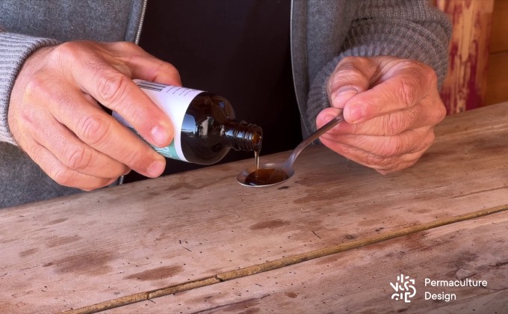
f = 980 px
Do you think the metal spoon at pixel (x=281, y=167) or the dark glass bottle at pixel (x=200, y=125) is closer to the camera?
dark glass bottle
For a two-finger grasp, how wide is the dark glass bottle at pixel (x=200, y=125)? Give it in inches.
1.8
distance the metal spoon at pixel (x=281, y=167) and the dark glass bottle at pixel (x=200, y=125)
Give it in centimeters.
11.3
